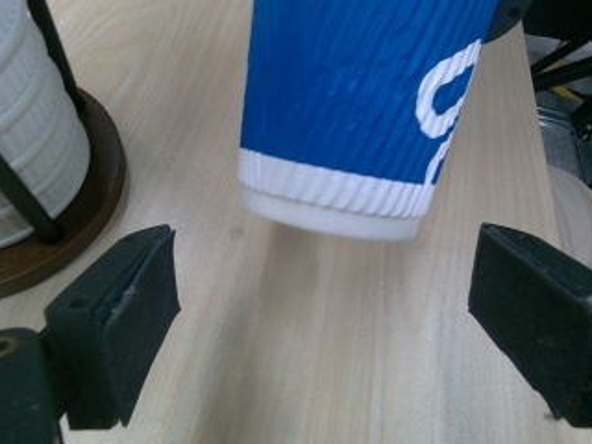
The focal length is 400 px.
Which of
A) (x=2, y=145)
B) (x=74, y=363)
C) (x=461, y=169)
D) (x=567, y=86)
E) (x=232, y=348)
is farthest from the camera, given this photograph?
(x=567, y=86)

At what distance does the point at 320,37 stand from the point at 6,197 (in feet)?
0.327

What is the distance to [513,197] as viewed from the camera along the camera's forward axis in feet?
0.676

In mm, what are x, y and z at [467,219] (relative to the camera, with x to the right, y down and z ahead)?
(82, -1, 194)

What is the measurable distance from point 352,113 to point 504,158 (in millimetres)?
160

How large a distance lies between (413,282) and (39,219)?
0.469 feet

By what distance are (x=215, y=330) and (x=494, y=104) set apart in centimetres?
20.6

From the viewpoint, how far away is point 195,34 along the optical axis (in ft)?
0.756

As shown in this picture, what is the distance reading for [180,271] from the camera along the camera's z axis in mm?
157

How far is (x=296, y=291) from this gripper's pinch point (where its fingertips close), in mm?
52

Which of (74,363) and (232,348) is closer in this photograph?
(74,363)

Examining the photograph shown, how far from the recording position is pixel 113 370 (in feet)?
0.204

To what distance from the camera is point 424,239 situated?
0.183m

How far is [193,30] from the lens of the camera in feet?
0.762

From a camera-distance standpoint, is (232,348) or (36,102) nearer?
(36,102)

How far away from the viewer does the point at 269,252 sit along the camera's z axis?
0.168 meters

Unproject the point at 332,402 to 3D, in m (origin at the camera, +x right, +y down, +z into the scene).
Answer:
(0.013, 0.064, 0.142)

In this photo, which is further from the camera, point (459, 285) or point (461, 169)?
point (461, 169)

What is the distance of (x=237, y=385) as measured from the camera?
5.49 inches

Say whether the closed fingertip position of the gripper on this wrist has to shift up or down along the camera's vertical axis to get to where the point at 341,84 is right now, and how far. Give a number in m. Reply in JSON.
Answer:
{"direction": "up", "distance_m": 0.039}

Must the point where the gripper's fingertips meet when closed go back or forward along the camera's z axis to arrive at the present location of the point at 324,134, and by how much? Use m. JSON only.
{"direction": "back", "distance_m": 0.018}

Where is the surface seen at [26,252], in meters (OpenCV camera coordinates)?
(-0.095, 0.011, 0.139)

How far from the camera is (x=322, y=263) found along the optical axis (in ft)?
0.554

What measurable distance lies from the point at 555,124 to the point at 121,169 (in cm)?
143.4

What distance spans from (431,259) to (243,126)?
109 millimetres

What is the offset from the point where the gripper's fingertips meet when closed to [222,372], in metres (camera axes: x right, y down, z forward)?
(-0.032, 0.046, 0.027)

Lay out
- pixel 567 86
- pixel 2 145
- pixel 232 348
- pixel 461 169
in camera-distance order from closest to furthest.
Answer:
pixel 2 145, pixel 232 348, pixel 461 169, pixel 567 86
